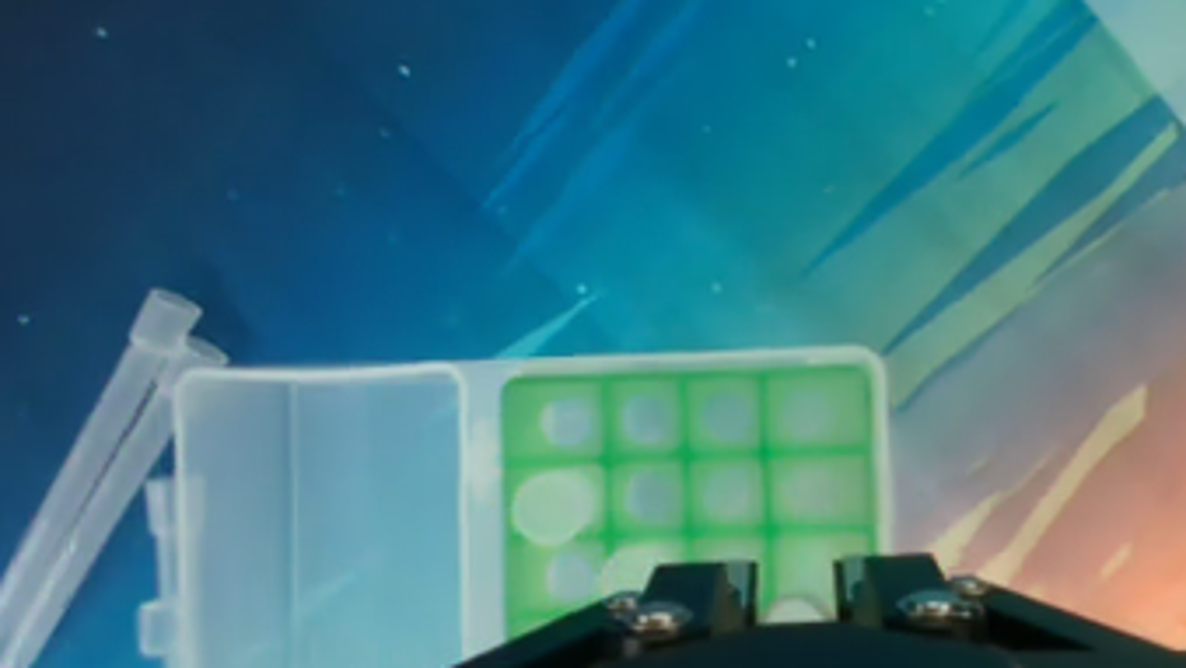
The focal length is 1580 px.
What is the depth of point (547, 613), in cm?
34.7
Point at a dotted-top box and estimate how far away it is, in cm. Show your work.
Location: (701, 463)
Opposite edges: (506, 505), (876, 493)
Size in the image = sqrt((876 - 506)^2 + (505 - 493)^2) = 370 px
True size ≈ 8.2 cm
Distance = focal length * true size / size in the image = 1580 * 8.2 / 370 = 35.0 cm
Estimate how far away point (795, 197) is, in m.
0.486
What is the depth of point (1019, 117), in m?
0.484
